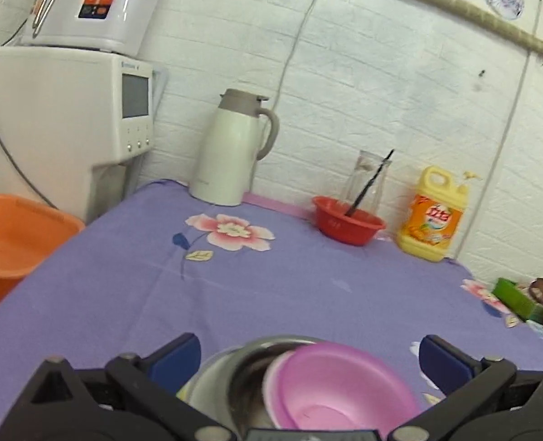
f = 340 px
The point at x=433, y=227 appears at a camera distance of 31.6 in.
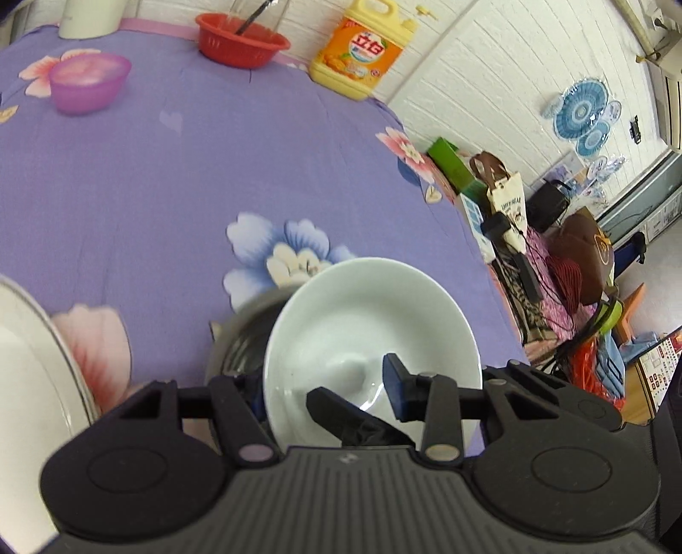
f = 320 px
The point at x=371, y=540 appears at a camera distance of 1.5 in.
